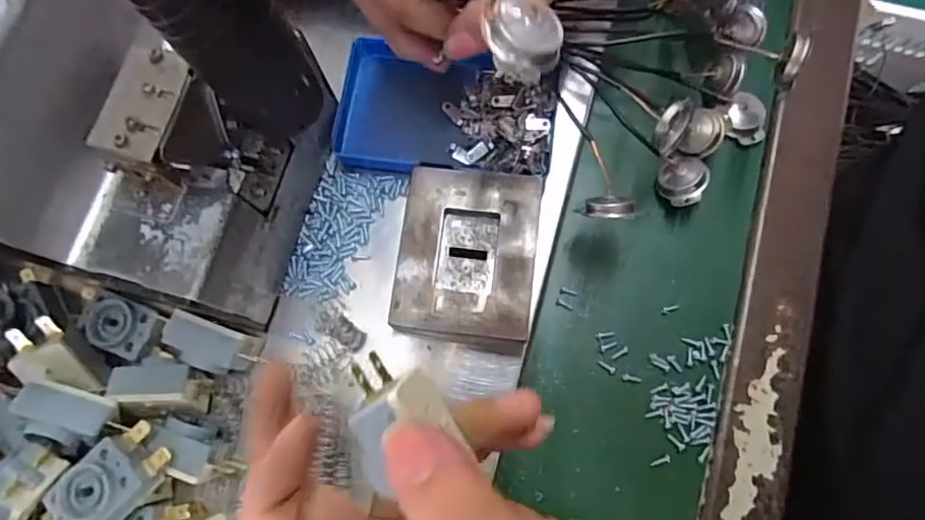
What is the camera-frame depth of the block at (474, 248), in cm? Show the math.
Edges: (481, 170), (463, 343)
Actual span across the view ≈ 8.5 cm
Span in pixels = √((481 - 463)² + (343 - 170)²) = 174 px
Focal length ≈ 580 px
Depth = focal length · actual span / span in pixels = 580 · 8.5 / 174 = 28.3 cm
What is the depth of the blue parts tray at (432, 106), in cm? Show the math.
Edges: (339, 101), (551, 133)
Actual span across the view ≈ 11.5 cm
Span in pixels = √((551 - 339)² + (133 - 101)²) = 214 px
Depth = focal length · actual span / span in pixels = 580 · 11.5 / 214 = 31.2 cm
